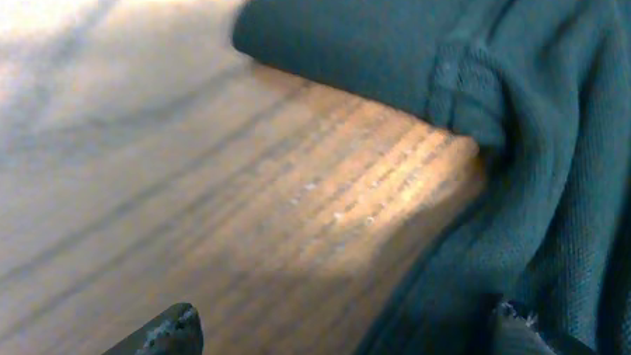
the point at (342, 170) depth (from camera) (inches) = 4.8
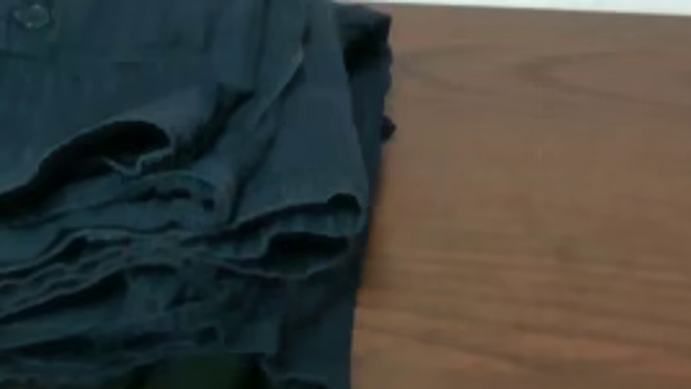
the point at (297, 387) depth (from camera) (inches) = 12.0
